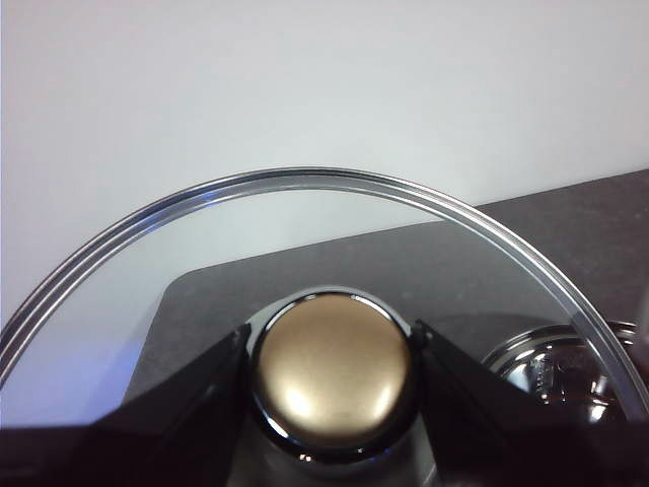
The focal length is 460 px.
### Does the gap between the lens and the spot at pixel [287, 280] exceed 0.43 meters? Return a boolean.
True

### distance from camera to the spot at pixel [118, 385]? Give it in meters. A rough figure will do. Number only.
0.96

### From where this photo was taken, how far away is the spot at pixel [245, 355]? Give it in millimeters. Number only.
112

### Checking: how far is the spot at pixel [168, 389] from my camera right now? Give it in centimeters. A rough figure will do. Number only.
9

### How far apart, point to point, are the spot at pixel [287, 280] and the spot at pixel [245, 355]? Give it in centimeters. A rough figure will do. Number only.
73

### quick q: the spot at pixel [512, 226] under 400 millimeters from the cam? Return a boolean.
False

